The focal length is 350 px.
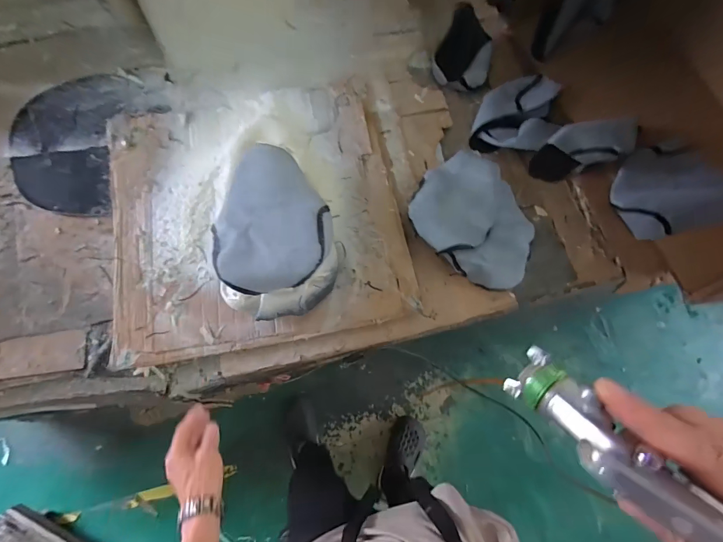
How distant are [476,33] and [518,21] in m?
0.210

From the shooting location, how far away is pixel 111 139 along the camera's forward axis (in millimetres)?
785

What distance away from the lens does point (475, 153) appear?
844 mm

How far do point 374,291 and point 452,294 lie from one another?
0.165 meters

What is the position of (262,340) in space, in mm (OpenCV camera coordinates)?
(-192, 134, 681)

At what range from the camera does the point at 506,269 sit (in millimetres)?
690

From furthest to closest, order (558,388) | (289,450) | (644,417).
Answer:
(289,450) > (558,388) > (644,417)

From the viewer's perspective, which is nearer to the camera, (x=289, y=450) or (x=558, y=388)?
(x=558, y=388)

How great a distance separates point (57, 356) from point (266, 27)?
836 mm

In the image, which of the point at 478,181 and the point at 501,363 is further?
the point at 501,363

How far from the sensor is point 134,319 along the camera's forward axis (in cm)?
68.6

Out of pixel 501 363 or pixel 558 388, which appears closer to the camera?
pixel 558 388

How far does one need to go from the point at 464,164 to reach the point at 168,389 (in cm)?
79.8

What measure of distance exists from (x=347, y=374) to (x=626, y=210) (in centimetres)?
102.9

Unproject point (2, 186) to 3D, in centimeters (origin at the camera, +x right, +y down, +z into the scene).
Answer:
(-76.2, -18.0, 74.9)

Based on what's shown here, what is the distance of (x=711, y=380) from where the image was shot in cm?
147.0

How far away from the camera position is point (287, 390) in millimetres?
1340

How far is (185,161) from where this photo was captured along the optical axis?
77.0cm

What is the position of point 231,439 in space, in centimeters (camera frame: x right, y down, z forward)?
(-48.1, 62.1, 130.2)

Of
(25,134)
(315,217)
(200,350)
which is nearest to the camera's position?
(315,217)

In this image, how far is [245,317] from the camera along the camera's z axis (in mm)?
682

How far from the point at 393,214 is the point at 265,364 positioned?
0.397 meters

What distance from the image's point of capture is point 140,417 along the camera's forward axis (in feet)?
4.339
